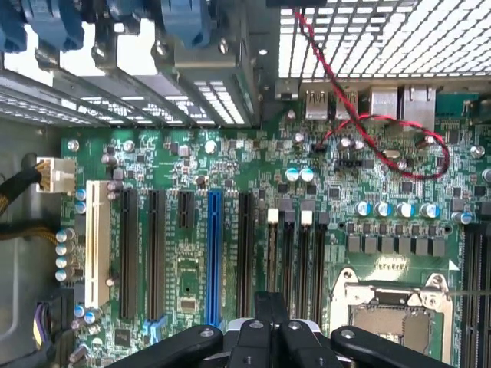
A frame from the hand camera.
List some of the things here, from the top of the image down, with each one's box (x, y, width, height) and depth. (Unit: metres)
blue plastic latch: [161, 0, 50, 48]; 0.083 m
blue plastic latch: [21, 0, 63, 51]; 0.086 m
green motherboard: [62, 95, 429, 272]; 0.210 m
cylindrical capacitor: [285, 168, 14, 14]; 0.194 m
cylindrical capacitor: [299, 168, 15, 14]; 0.193 m
cylindrical capacitor: [482, 168, 9, 15]; 0.188 m
black RAM slot: [120, 189, 19, 130]; 0.207 m
cylindrical capacitor: [75, 189, 12, 12]; 0.208 m
blue expansion slot: [205, 190, 18, 137]; 0.201 m
black expansion slot: [147, 190, 19, 130]; 0.203 m
black RAM slot: [177, 191, 18, 37]; 0.201 m
black expansion slot: [237, 192, 17, 125]; 0.201 m
cylindrical capacitor: [374, 201, 18, 16]; 0.189 m
cylindrical capacitor: [355, 201, 16, 16]; 0.190 m
cylindrical capacitor: [396, 202, 18, 17]; 0.187 m
cylindrical capacitor: [420, 203, 20, 16]; 0.186 m
cylindrical capacitor: [451, 212, 22, 13]; 0.187 m
black RAM slot: [311, 224, 16, 102]; 0.190 m
cylindrical capacitor: [68, 344, 20, 19]; 0.215 m

